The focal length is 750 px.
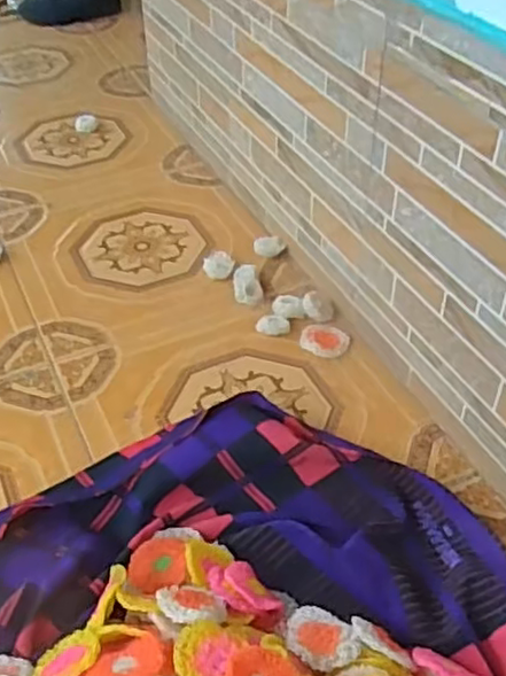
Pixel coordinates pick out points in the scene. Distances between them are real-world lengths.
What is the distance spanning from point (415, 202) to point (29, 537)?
0.53 meters

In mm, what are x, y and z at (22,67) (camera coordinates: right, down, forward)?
(-489, -572, 1614)

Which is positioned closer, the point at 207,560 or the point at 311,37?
the point at 207,560

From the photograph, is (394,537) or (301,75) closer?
(394,537)

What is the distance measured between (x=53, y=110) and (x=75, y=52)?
252 mm

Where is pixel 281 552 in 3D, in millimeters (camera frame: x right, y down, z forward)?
(29, 217, 753)

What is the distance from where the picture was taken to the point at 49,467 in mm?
855

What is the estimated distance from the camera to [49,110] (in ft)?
4.87

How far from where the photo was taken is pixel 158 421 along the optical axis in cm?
90.0

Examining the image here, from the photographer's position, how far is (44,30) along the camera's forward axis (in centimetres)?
173.1

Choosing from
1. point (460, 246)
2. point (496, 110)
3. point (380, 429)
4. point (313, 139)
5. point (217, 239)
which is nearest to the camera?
point (496, 110)

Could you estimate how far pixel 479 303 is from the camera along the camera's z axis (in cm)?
75.5

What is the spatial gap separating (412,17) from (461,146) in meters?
0.13

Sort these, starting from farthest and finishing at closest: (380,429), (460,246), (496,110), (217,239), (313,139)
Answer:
(217,239) → (313,139) → (380,429) → (460,246) → (496,110)

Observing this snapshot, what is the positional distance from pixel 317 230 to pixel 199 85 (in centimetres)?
40.0

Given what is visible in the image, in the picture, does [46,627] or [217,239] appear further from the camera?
[217,239]

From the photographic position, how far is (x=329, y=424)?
88.7 cm

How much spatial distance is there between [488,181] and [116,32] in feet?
4.26

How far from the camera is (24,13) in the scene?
1.76 m

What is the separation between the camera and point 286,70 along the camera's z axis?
97.8 cm

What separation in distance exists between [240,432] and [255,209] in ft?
1.58

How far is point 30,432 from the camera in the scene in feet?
2.91

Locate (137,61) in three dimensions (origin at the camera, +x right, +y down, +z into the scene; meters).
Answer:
(-0.247, -0.587, 1.625)
